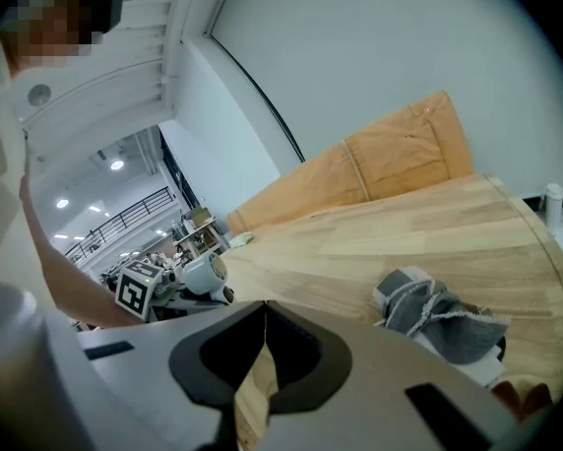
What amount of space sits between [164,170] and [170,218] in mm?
1946

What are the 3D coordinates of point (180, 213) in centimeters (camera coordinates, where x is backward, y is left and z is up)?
(-535.3, 414.7, 54.5)

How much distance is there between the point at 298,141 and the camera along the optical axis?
38.69 inches

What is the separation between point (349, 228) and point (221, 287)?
1.294ft

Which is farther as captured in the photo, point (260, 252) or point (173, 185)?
point (173, 185)

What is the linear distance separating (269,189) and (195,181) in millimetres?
1924

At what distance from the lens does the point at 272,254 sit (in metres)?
0.580

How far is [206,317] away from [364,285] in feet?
0.826

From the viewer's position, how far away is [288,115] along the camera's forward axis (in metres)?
0.910

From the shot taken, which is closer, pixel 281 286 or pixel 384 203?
pixel 281 286

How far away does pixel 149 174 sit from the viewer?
184.47 inches

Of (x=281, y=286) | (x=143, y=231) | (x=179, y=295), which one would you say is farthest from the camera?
(x=143, y=231)

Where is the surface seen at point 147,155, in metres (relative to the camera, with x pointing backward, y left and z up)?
(-4.072, 4.998, 2.756)

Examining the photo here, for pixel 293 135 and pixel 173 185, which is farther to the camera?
pixel 173 185

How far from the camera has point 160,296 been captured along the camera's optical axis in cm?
18.3

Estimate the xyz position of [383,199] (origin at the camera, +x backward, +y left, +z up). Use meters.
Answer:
(-0.500, -0.378, 0.098)

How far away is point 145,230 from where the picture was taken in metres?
4.495

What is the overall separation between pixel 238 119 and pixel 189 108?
0.937 meters

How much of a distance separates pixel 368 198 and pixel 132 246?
7.042 meters

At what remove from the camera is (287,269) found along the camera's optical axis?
16.36 inches

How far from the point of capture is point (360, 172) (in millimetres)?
559

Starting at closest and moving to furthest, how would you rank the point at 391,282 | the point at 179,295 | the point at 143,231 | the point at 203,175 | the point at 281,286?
the point at 391,282, the point at 179,295, the point at 281,286, the point at 203,175, the point at 143,231

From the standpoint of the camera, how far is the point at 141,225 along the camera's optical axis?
444.0cm
